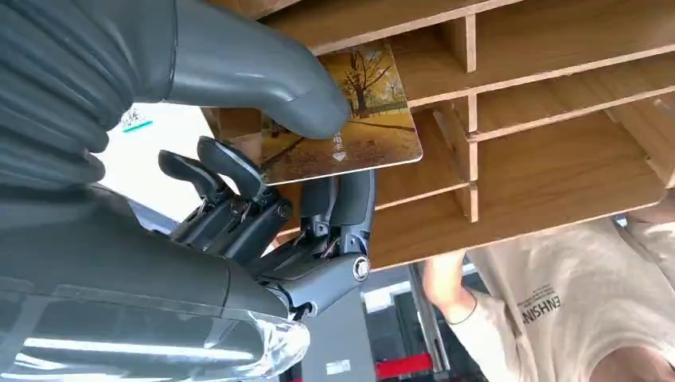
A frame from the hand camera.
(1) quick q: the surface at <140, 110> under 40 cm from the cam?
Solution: yep
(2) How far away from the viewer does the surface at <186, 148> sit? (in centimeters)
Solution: 25.9
